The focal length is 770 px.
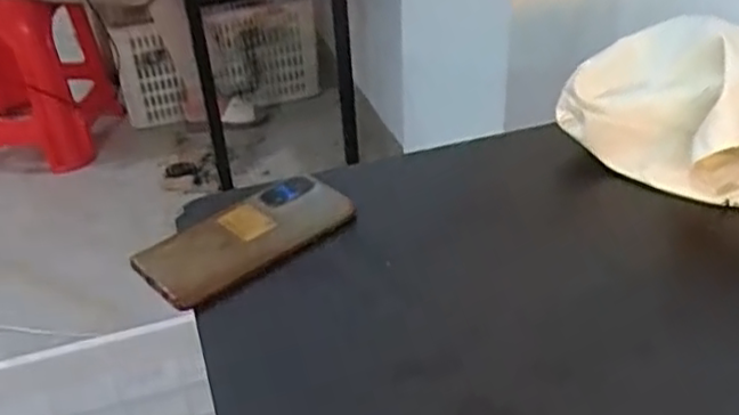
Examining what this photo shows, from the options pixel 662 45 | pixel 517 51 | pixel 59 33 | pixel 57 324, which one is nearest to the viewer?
pixel 662 45

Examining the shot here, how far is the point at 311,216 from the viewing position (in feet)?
2.01

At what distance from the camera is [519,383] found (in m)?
0.51

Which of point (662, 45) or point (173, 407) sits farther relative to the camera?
point (173, 407)

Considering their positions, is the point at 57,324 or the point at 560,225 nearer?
the point at 560,225

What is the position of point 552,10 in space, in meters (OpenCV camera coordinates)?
(0.259, -0.278, 1.081)

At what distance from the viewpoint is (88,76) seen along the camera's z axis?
7.403 feet

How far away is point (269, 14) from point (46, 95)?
24.24 inches

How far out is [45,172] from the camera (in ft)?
6.62

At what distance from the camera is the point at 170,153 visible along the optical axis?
6.834 feet

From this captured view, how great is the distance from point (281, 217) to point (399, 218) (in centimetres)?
9.5

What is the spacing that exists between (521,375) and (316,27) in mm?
1691

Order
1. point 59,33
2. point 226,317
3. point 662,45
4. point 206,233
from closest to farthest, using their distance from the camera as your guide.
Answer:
point 226,317
point 206,233
point 662,45
point 59,33

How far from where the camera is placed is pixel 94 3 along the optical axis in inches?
73.64

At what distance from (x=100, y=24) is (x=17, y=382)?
1.17 meters

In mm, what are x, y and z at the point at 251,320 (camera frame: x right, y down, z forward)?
(-83, 80, 538)

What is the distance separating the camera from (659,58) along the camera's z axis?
673mm

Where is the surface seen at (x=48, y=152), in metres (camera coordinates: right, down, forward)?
(-0.883, -0.152, 2.104)

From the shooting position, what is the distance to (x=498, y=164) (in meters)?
0.65

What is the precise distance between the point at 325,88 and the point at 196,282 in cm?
175.9

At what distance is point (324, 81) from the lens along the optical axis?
2.24 meters

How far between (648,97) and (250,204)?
33.7 centimetres

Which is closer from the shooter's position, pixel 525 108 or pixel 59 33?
pixel 525 108
